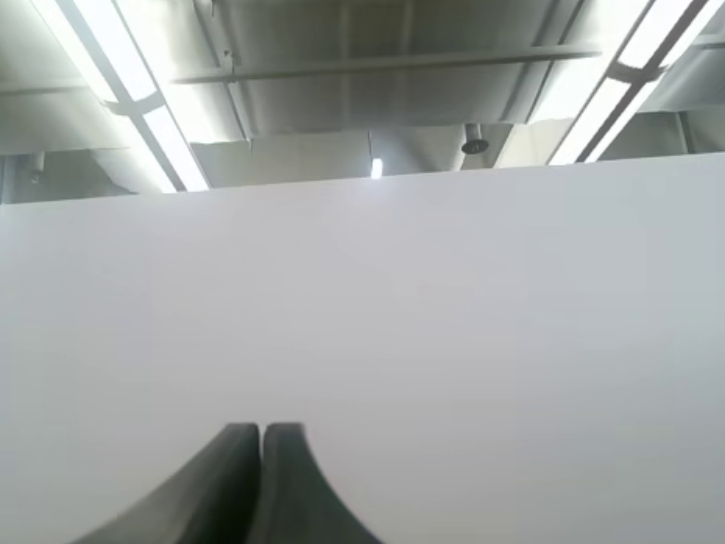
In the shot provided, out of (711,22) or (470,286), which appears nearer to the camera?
(470,286)

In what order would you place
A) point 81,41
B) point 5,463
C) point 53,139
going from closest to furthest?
point 5,463, point 81,41, point 53,139

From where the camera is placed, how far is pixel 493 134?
3483 millimetres

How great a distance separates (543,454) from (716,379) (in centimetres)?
18.4

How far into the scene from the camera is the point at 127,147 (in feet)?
9.175

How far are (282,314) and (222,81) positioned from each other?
2016 mm

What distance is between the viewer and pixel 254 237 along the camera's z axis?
0.653 metres

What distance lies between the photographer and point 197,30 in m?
2.144

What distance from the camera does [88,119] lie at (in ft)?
8.523

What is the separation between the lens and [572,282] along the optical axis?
62.7 centimetres

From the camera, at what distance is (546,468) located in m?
0.577

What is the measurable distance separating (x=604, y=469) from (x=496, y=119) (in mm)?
2341

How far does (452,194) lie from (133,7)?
1810 millimetres

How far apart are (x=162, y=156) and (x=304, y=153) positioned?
1.074 meters

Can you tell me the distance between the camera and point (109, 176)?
11.400 ft

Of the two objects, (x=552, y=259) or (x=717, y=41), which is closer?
(x=552, y=259)

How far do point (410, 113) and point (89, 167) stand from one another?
1.959m

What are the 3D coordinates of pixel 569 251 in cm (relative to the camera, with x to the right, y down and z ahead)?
(21.2, -2.0, 63.7)

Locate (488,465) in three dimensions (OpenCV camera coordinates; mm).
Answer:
(120, 185, 578)

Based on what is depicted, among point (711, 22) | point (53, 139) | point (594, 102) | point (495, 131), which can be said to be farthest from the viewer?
point (495, 131)

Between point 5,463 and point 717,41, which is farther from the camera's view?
point 717,41

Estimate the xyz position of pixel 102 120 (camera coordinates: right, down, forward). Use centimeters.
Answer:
(-114.1, -66.3, 261.7)

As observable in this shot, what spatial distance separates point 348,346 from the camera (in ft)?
2.010
